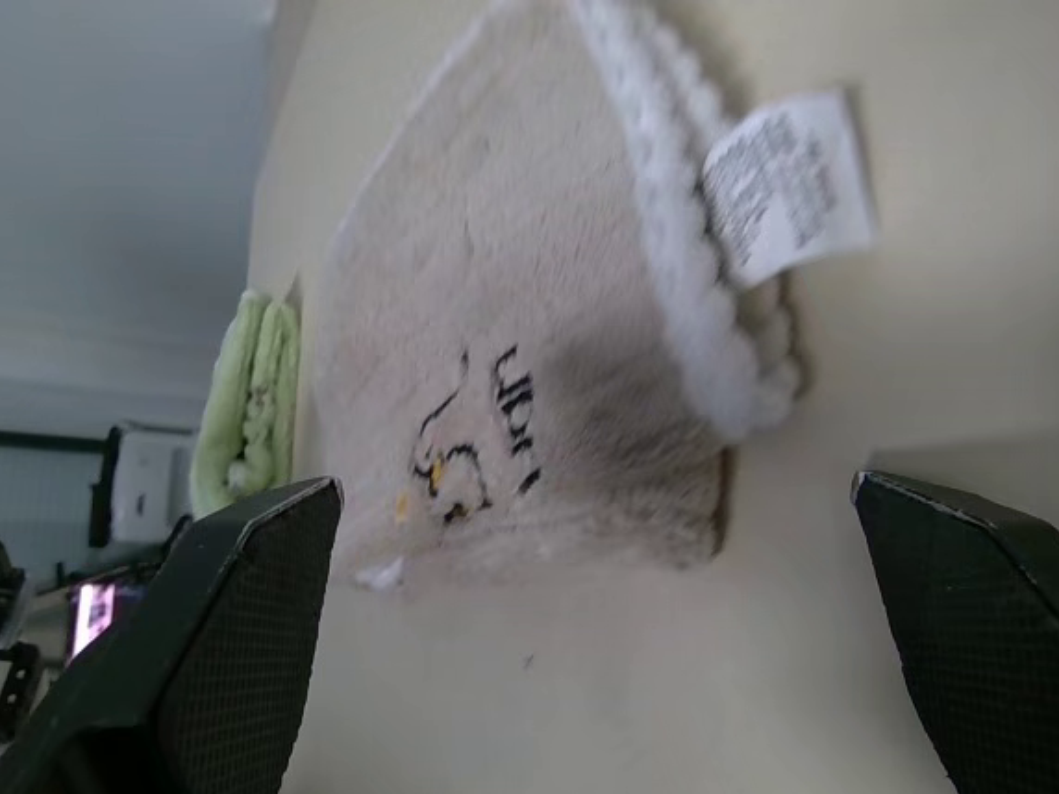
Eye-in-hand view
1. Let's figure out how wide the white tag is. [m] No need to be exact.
Close to 0.02 m.
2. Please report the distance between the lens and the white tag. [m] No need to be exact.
About 0.11 m.
